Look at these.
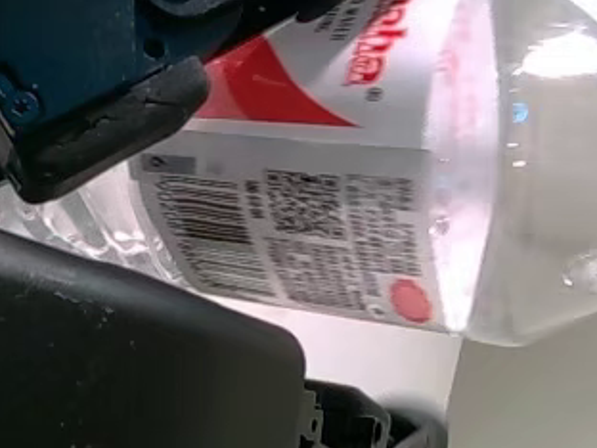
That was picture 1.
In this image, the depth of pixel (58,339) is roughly 0.062 m.
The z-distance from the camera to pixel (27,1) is 0.073 m.
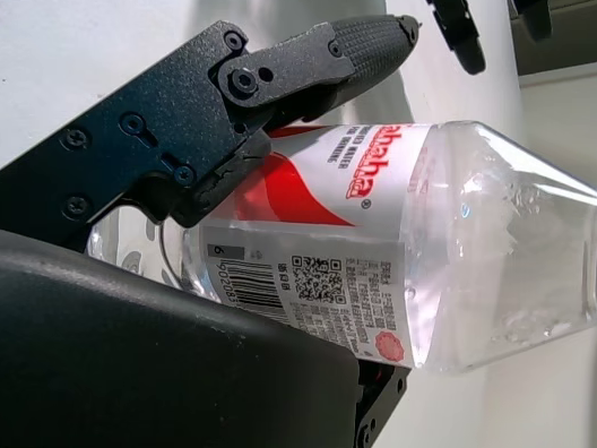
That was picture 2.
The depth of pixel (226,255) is 0.105 m.
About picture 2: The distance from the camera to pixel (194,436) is 0.059 m.
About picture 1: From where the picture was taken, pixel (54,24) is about 0.074 m away.
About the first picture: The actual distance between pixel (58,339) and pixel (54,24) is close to 0.033 m.
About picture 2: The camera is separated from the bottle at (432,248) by 0.088 m.
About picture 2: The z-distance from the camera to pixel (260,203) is 0.101 m.
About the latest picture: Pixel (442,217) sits 0.089 m from the camera.
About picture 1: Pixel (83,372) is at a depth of 0.064 m.
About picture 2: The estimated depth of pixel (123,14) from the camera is 0.166 m.
